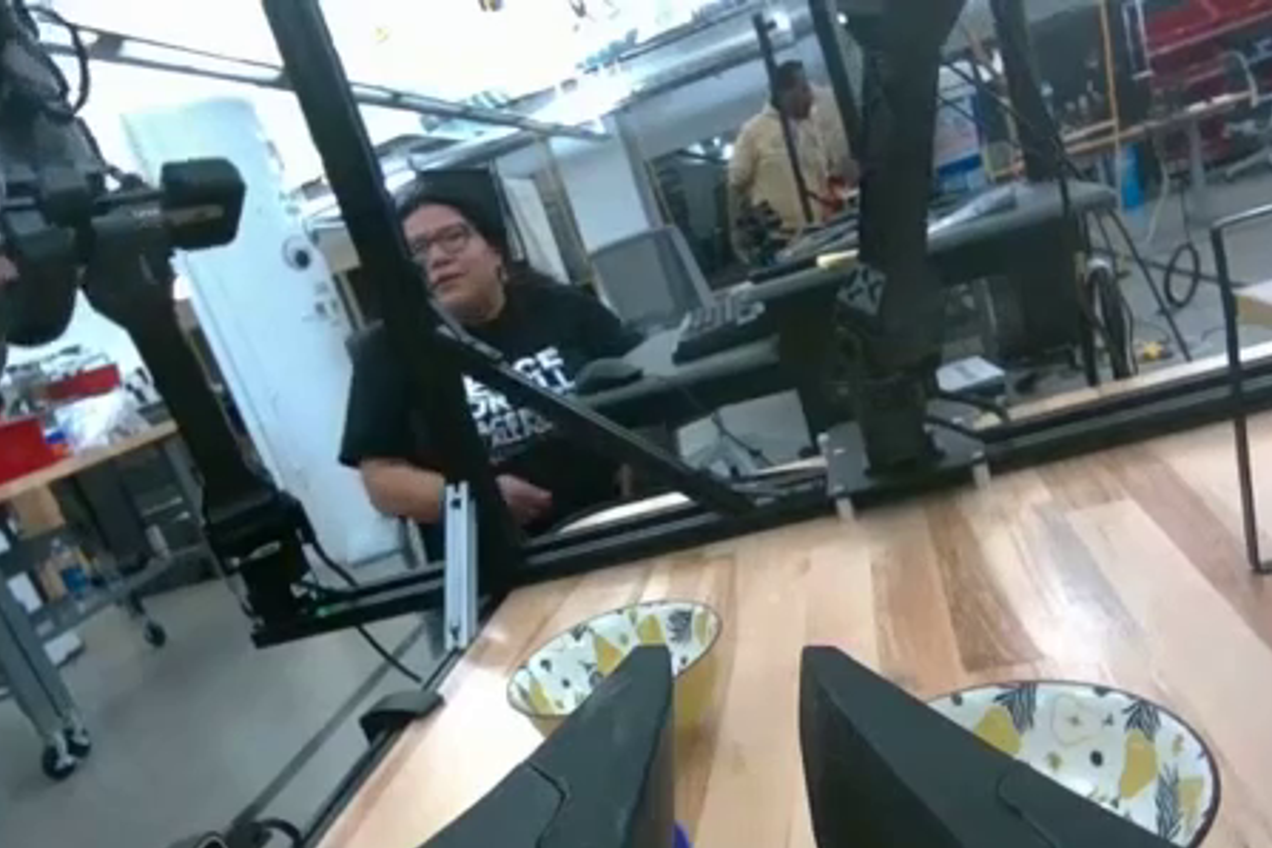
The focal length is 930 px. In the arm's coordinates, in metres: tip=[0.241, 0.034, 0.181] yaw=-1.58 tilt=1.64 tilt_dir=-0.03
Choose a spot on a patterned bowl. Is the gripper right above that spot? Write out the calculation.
Patterned bowl: at (1088, 735)
Where the gripper would land: below the picture
Error right in the picture ≈ 0.113 m
Error up in the picture ≈ 0.196 m
Picture right, in the arm's axes = (cos(yaw), sin(yaw)) = (cos(-1.58), sin(-1.58)) = (-0.009, -1.000)
Picture up, in the arm's axes = (-sin(yaw), cos(yaw)) = (1.000, -0.009)
Move = error right × picture right + error up × picture up = 0.113 × (-0.009, -1.000) + 0.196 × (1.000, -0.009) = (0.195, -0.115) m
New position = tip + move = (0.241, 0.034) + (0.195, -0.115) = (0.436, -0.081) m
Distance to move = √(0.195² + (-0.115)²) = 0.226 m
Lined up (within 0.02 m)? 0.226 ≥ 0.02, so no
